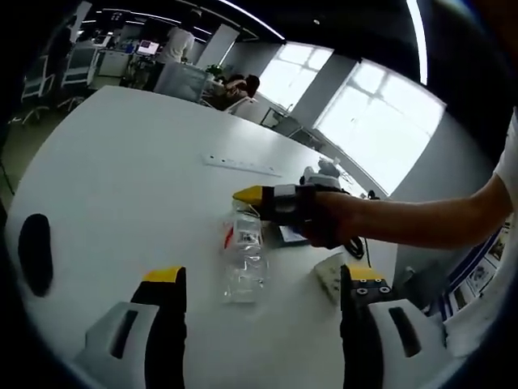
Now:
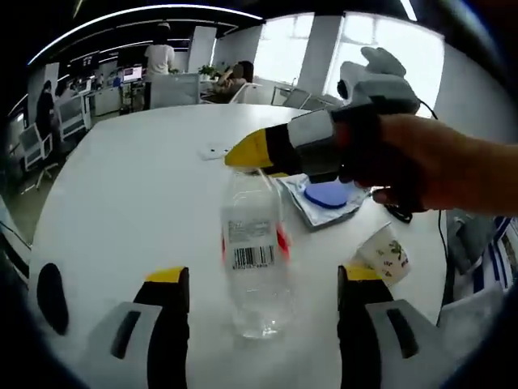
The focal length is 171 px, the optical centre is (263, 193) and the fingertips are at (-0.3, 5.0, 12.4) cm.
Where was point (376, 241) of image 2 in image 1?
[330, 263]
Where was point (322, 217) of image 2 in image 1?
[291, 237]
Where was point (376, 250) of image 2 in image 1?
[330, 268]
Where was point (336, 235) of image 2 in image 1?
[298, 253]
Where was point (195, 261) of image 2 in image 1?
[190, 251]
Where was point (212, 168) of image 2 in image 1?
[210, 174]
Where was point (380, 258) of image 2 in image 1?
[331, 276]
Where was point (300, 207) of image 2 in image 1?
[277, 226]
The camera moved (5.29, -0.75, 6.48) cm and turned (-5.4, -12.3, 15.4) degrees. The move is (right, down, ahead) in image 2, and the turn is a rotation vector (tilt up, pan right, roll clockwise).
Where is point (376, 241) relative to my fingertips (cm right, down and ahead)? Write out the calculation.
In image 1: (330, 263)
Lens distortion: too large to triangulate
Depth ≈ 19.2 cm
Right of the camera ≈ 15.7 cm
Down from the camera ≈ 6.7 cm
Offset = (right, down, depth) - fingertips = (15.7, 6.7, 19.2) - (-0.3, 5.0, 12.4) = (16.0, 1.7, 6.8) cm
If I closed now, would that point be between the fingertips? no
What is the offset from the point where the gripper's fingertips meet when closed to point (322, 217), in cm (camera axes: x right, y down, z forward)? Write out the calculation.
In image 1: (291, 237)
Lens distortion: too large to triangulate
Depth ≈ 27.3 cm
Right of the camera ≈ 9.9 cm
Down from the camera ≈ 4.1 cm
Offset = (right, down, depth) - fingertips = (9.9, 4.1, 27.3) - (-0.3, 5.0, 12.4) = (10.2, -0.9, 14.9) cm
If I closed now, would that point be between the fingertips? no
